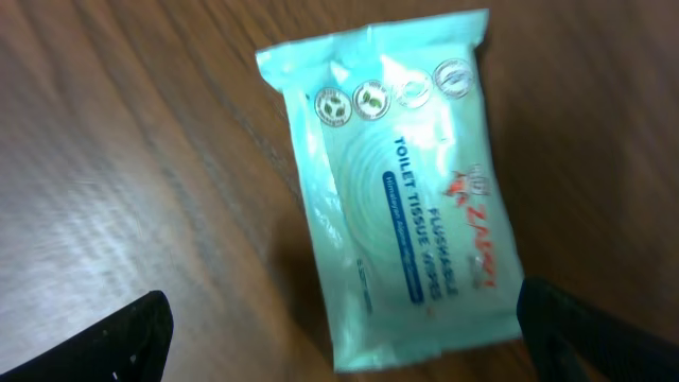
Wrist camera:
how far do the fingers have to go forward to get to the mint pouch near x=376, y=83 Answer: 0.059 m
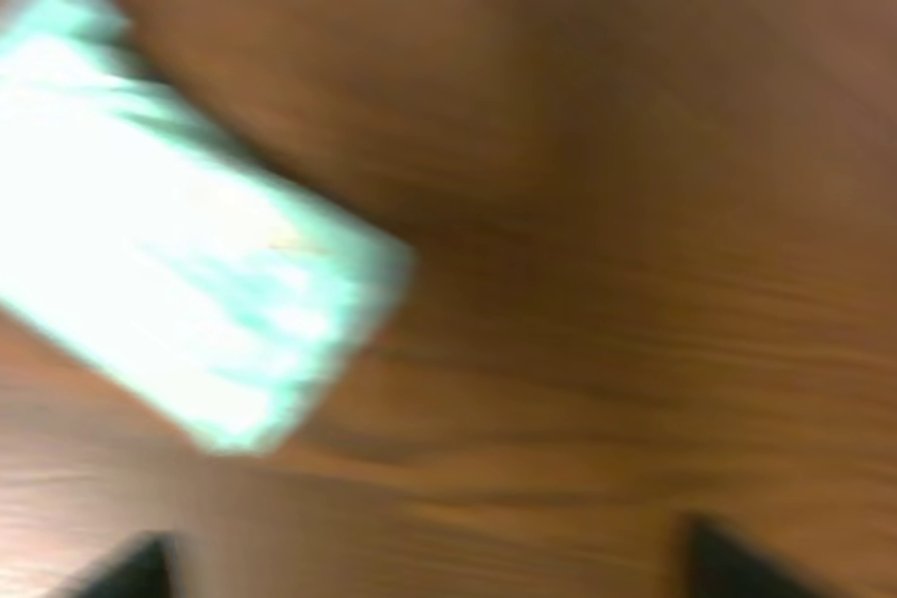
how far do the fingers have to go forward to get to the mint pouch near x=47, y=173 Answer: 0.129 m
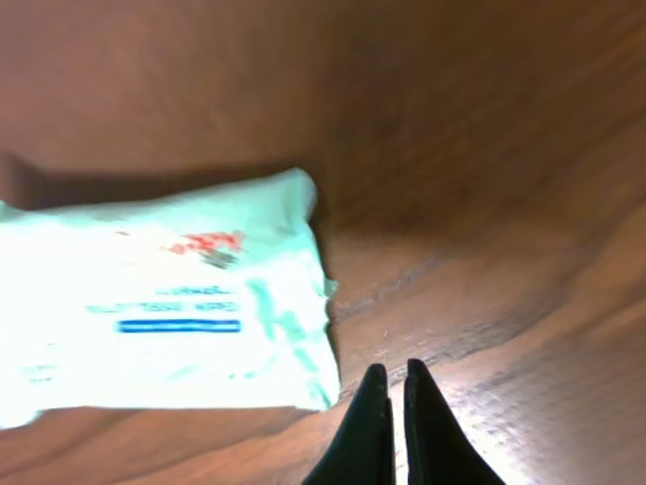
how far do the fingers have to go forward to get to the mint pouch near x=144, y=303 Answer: 0.049 m
